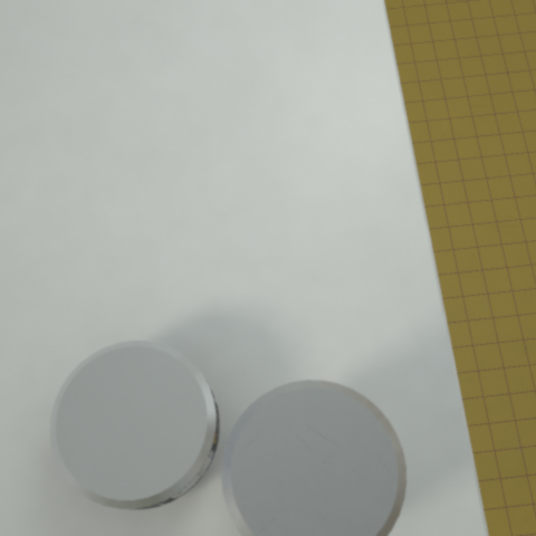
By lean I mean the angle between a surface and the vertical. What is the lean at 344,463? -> 90°
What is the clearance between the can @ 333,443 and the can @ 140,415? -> 1.4 centimetres
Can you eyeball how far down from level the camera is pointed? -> 71°
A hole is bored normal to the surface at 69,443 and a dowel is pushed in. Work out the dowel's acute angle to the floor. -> 90°
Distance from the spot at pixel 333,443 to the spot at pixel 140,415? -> 12.0 centimetres
